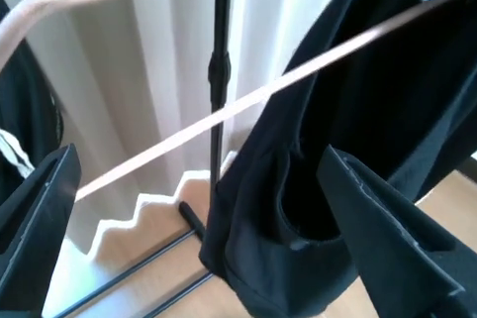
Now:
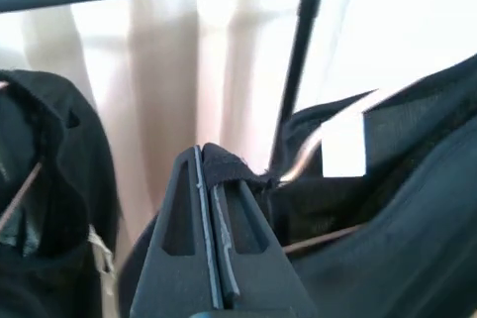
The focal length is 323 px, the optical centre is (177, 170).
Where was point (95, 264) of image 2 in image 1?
[2, 152]
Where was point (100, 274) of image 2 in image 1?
[15, 165]
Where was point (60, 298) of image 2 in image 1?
out of view
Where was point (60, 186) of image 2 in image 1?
out of view
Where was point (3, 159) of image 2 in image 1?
out of view
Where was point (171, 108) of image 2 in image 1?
out of view
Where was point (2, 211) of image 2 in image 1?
out of view
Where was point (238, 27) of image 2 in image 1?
out of view
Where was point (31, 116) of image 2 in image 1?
out of view
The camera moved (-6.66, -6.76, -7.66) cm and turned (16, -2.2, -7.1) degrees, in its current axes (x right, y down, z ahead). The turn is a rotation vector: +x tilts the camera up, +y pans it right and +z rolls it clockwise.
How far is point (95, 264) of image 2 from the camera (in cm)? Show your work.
Same point in image 1: (2, 152)
Lens distortion: small
Without the rotation = (2, 152) rotated by (-16, 2.2, 7.1) degrees = (13, 222)
Parallax in x = 13 − 95 = -82 px
Pixels from centre = 13 − 177 = -164 px
Depth = (focal length × move right − pixels from centre × move ahead) / parallax = (323 × (-6.66) − (-164) × (-7.66)) / (-82) = (-2151.18 − 1256.24) / (-82) = -3407.42 / (-82) = 41.6 cm
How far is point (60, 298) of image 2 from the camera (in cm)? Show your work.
Same point in image 1: out of view, so can't triangulate
Depth by eye ≈ 42.5 cm
